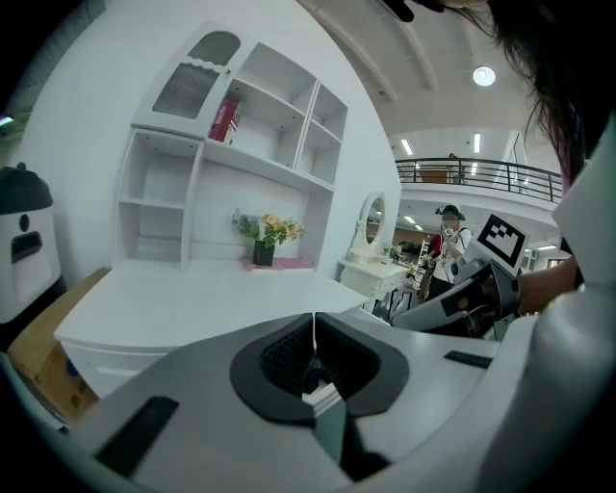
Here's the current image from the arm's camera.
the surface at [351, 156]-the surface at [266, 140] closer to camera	The surface at [266, 140]
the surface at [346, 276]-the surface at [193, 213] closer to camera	The surface at [193, 213]
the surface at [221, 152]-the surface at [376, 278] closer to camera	The surface at [221, 152]
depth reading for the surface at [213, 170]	61 centimetres
